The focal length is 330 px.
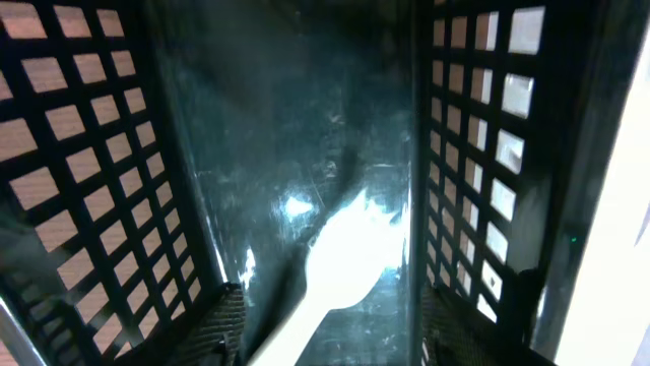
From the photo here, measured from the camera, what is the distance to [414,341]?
0.187 metres

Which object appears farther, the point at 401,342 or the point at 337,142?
the point at 401,342

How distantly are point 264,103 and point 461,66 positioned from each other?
0.254ft

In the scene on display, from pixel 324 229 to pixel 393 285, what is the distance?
50mm

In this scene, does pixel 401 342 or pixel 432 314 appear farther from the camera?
pixel 401 342

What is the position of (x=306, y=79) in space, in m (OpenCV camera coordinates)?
(-0.009, -0.042, 0.133)

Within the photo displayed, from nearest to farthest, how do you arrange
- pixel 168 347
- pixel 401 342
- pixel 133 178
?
pixel 168 347
pixel 133 178
pixel 401 342

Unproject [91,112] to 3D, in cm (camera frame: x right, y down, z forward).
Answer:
(-6.9, -2.1, 9.5)

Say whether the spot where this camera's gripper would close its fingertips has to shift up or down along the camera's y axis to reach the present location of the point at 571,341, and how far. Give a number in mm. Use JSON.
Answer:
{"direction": "down", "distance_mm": 58}

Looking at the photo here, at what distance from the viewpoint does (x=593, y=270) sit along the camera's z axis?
6.58 inches

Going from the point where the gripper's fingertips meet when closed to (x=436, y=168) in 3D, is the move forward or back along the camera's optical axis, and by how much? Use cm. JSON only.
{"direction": "forward", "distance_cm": 2.8}

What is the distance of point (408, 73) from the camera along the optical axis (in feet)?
0.428

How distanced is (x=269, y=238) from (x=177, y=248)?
0.044 meters

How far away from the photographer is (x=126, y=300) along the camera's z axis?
0.346ft

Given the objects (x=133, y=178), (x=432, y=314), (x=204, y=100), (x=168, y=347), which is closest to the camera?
(x=168, y=347)

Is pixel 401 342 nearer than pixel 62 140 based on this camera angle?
No

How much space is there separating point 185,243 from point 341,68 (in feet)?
0.320

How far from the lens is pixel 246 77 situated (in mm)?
133

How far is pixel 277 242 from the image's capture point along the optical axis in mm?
164

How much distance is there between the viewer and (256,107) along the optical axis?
0.138 metres

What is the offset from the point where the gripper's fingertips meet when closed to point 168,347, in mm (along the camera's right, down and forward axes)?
(-29, -3, -34)

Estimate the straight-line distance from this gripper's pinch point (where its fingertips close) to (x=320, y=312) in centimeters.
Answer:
9.6

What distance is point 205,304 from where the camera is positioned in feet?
0.254

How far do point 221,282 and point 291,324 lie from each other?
0.157 feet

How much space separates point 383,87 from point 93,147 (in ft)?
0.335

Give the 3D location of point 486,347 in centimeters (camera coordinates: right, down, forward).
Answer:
(2.8, 2.9, 5.8)

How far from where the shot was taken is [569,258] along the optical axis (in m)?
0.067
